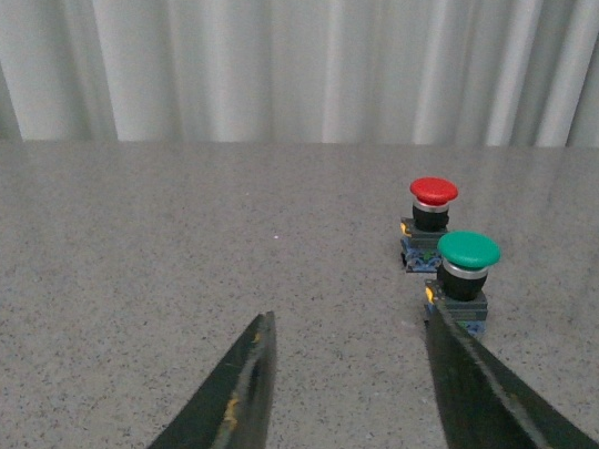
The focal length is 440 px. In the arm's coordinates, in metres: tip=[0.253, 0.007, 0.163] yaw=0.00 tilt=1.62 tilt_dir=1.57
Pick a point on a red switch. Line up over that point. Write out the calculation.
Red switch: at (427, 221)
Spot straight below the gripper: below the picture
Error right in the picture ≈ 0.094 m
Error up in the picture ≈ 0.240 m
Picture right, in the arm's axes = (cos(yaw), sin(yaw)) = (cos(0.00), sin(0.00)) = (1.000, 0.000)
Picture up, in the arm's axes = (-sin(yaw), cos(yaw)) = (0.000, 1.000)
Move = error right × picture right + error up × picture up = 0.094 × (1.000, 0.000) + 0.240 × (0.000, 1.000) = (0.094, 0.240) m
Target = tip + move = (0.253, 0.007) + (0.094, 0.240) = (0.347, 0.247) m
Distance to move = √(0.094² + 0.240²) = 0.258 m
Already lined up (within 0.02 m)? 0.258 ≥ 0.02, so no
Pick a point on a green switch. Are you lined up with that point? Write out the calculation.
Green switch: at (464, 278)
Spot straight below the gripper: below the picture
Error right in the picture ≈ 0.094 m
Error up in the picture ≈ 0.150 m
Picture right, in the arm's axes = (cos(yaw), sin(yaw)) = (cos(0.00), sin(0.00)) = (1.000, 0.000)
Picture up, in the arm's axes = (-sin(yaw), cos(yaw)) = (0.000, 1.000)
Move = error right × picture right + error up × picture up = 0.094 × (1.000, 0.000) + 0.150 × (0.000, 1.000) = (0.094, 0.150) m
Target = tip + move = (0.253, 0.007) + (0.094, 0.150) = (0.347, 0.157) m
Distance to move = √(0.094² + 0.150²) = 0.177 m
Lined up (within 0.02 m)? 0.177 ≥ 0.02, so no
